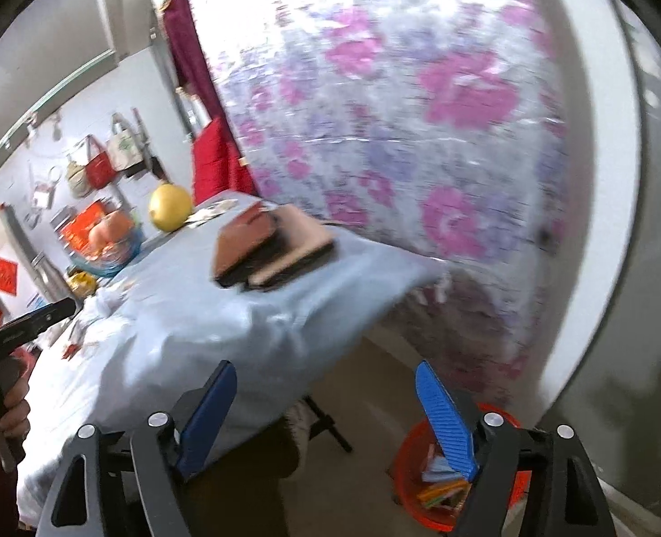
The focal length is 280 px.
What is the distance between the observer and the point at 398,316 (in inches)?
25.31

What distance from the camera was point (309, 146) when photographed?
1.706ft

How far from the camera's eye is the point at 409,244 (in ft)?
1.467

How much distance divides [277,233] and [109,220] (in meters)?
0.579

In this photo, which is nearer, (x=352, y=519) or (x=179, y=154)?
(x=352, y=519)

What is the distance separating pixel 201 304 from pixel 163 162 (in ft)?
8.559

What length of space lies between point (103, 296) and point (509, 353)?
70.9 centimetres

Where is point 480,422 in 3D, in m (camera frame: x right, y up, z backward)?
(0.047, -0.046, -0.066)

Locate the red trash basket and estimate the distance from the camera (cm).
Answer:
(416, 481), 33.1 cm

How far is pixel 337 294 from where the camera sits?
23.3 centimetres

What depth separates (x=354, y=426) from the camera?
0.804m

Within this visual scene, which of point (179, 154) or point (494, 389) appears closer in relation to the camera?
point (494, 389)

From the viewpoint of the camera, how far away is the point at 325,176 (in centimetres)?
53.9

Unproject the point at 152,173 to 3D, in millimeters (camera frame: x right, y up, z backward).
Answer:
(-1738, 970, -2200)

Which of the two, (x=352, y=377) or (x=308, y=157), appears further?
(x=352, y=377)

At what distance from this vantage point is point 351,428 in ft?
2.635

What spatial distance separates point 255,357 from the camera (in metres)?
0.219

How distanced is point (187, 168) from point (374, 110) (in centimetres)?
254.2
